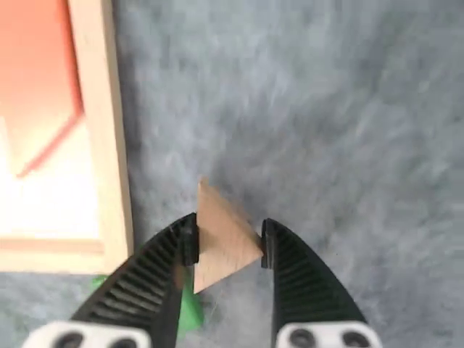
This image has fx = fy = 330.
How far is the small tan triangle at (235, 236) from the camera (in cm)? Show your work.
True size ≈ 2.1 cm
Opposite edges: (199, 235), (259, 238)
Apparent size = sqrt((259 - 199)^2 + (238 - 235)^2) = 60 px
Depth = focal length * true size / apparent size = 330 * 2.1 / 60 = 11.6 cm
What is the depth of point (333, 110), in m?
0.11
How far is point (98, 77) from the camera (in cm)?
10.1
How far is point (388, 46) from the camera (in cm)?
10.5
